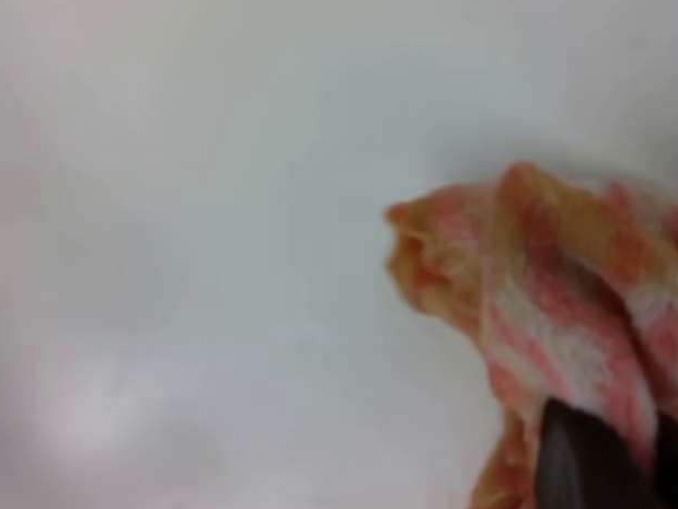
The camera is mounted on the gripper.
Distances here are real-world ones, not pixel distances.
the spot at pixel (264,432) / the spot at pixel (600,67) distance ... 132 mm
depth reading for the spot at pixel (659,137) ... 158 mm
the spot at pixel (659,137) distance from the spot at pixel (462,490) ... 97 mm
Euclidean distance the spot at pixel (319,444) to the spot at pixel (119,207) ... 106 mm
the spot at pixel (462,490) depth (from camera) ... 167 mm
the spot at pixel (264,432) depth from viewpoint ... 193 mm
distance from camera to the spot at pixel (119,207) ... 227 mm
